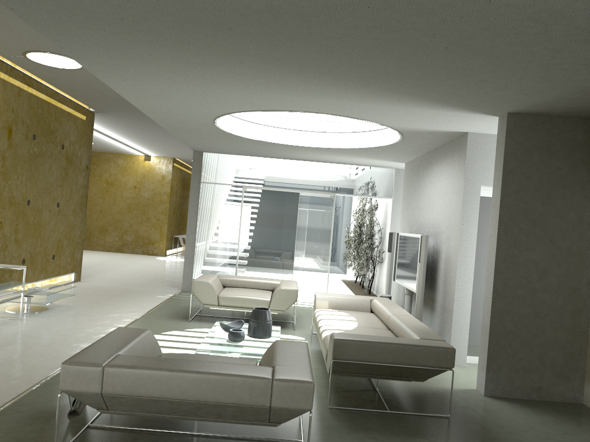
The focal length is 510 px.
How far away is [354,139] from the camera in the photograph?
7.74 metres

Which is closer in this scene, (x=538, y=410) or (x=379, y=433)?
(x=379, y=433)

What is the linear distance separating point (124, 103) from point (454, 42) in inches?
275

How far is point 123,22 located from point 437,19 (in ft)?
6.51

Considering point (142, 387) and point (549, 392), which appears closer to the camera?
point (142, 387)

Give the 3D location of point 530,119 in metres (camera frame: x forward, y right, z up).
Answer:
(4.85, 2.24, 0.97)

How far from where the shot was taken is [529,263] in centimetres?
485

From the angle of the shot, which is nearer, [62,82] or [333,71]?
[333,71]

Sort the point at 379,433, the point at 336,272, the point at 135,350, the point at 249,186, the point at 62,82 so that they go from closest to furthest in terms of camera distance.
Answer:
the point at 135,350
the point at 379,433
the point at 62,82
the point at 249,186
the point at 336,272

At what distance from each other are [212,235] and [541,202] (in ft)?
20.8

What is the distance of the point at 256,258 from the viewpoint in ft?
32.1

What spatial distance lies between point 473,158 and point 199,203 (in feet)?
18.2

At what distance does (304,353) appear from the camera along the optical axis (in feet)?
11.8

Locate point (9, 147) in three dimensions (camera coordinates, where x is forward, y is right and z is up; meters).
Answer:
(7.10, -3.97, 1.02)

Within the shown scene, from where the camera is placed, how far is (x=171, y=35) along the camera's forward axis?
3.51 meters

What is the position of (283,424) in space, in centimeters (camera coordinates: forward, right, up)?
(376, -9, -150)

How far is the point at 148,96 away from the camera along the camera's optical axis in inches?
216

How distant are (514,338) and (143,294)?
249 inches

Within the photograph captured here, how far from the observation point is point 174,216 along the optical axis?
17.9 metres

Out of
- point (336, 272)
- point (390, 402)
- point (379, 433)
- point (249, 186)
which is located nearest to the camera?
point (379, 433)

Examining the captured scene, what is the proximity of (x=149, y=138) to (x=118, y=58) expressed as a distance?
903 centimetres

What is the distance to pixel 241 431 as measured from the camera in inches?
141

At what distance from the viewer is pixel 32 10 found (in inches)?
129
